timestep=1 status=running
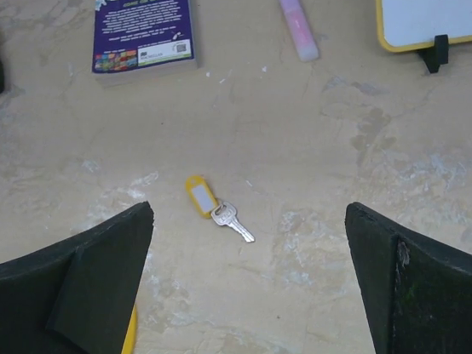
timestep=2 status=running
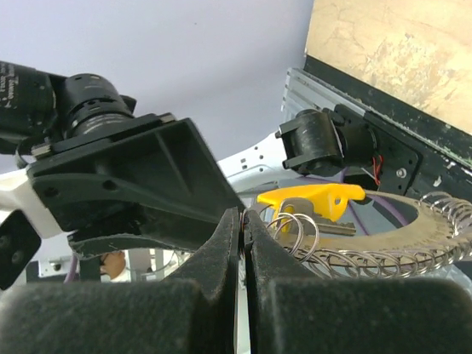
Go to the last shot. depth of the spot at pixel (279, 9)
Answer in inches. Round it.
26 in
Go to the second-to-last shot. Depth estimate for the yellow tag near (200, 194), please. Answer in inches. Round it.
14 in
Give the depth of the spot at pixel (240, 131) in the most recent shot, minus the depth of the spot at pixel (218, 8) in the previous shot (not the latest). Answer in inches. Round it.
13 in
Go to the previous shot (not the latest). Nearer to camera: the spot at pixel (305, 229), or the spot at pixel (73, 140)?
The spot at pixel (305, 229)
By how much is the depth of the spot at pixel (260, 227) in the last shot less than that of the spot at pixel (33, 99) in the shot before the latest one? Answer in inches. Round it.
13 in
